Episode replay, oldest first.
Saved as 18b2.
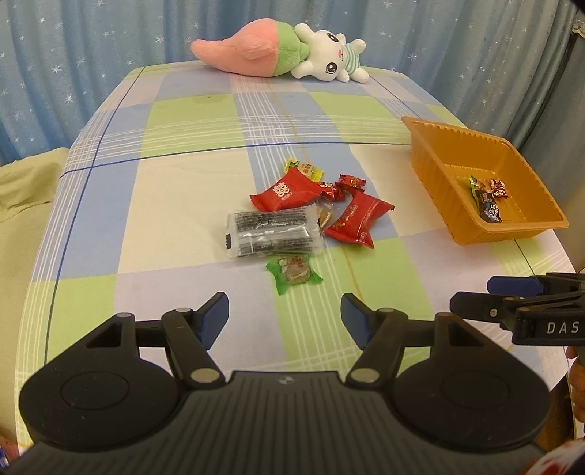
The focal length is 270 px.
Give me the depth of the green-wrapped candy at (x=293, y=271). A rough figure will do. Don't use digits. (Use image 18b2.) Twenty-three centimetres
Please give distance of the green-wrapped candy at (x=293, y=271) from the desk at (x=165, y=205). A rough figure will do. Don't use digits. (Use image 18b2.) Sixteen centimetres
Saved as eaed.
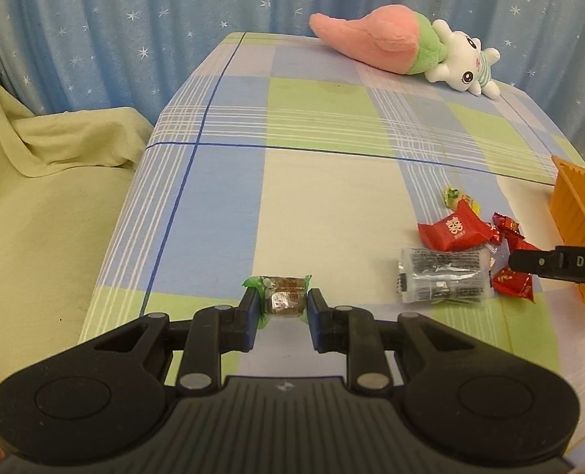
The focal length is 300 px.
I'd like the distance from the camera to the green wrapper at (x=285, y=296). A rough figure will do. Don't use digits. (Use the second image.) Fifteen centimetres
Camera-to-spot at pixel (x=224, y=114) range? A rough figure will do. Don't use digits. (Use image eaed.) Thirty-five centimetres
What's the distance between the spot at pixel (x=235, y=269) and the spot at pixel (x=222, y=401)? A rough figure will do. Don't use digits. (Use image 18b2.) Twenty centimetres
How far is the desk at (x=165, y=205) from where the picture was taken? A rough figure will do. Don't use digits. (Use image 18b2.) Twenty-eight centimetres
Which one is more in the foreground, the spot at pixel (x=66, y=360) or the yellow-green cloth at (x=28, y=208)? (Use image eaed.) The spot at pixel (x=66, y=360)
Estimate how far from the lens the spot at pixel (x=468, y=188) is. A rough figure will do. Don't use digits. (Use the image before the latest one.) Thirty-six centimetres
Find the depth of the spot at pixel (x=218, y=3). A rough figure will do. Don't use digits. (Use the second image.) Fifty-five centimetres
